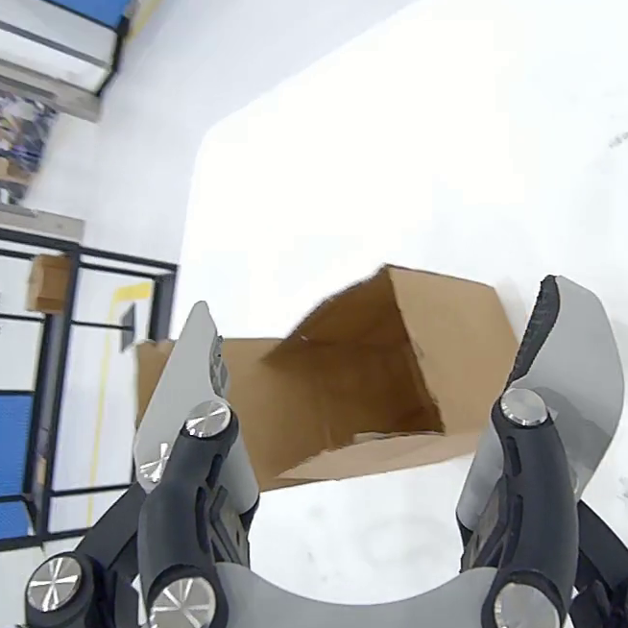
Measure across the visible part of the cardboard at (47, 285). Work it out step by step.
True span: about 15.6 cm
Edge pixels: (43, 312), (52, 255)
Span in the image = sqrt((52 - 43)^2 + (312 - 255)^2) = 58 px
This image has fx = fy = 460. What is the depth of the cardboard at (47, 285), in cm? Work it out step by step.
Depth = focal length * true span / span in the image = 460 * 15.6 / 58 = 123.7 cm
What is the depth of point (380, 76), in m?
0.37
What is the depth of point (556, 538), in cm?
6.2
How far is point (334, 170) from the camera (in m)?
0.40
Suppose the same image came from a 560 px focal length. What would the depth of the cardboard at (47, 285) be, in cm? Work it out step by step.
Depth = focal length * true span / span in the image = 560 * 15.6 / 58 = 150.6 cm
